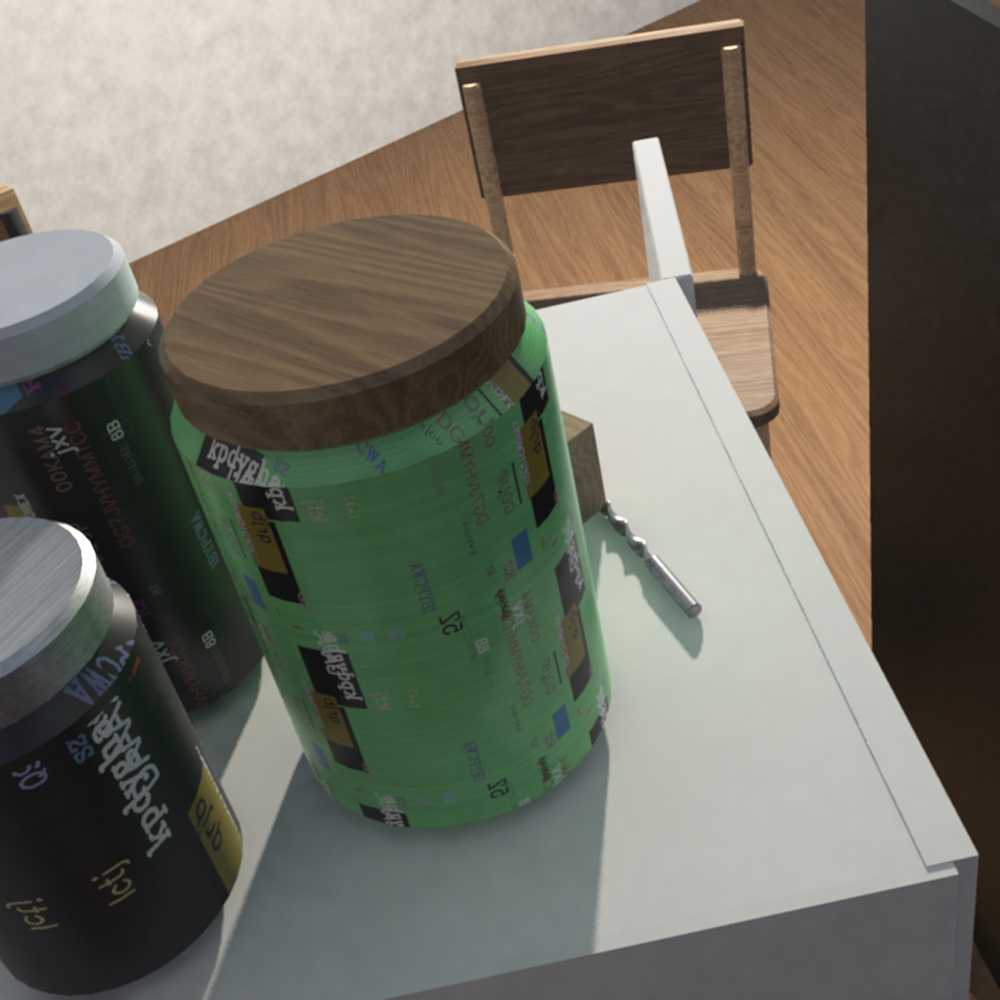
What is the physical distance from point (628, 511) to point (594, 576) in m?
0.033

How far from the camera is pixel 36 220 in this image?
344.5 centimetres

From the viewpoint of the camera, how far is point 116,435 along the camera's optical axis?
0.323 metres

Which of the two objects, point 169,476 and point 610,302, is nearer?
point 169,476

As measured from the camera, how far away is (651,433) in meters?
0.455

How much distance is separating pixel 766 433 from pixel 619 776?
1429mm

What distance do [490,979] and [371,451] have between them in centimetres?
13.0

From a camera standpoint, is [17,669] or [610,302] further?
[610,302]

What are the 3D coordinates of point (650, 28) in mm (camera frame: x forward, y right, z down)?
(4458, 536, -1679)

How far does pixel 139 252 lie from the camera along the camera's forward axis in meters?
3.663

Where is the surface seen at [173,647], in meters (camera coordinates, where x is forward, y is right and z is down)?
(0.361, -0.094, 0.043)

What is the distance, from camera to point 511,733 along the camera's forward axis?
30.9cm

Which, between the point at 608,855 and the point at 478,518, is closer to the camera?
the point at 478,518

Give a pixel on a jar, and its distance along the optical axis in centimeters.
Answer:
(397, 511), 26.2 centimeters

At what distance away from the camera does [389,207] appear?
142.73 inches

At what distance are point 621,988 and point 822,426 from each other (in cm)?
219.8

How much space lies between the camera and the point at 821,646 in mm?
356

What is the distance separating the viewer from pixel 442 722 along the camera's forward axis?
30.0 centimetres
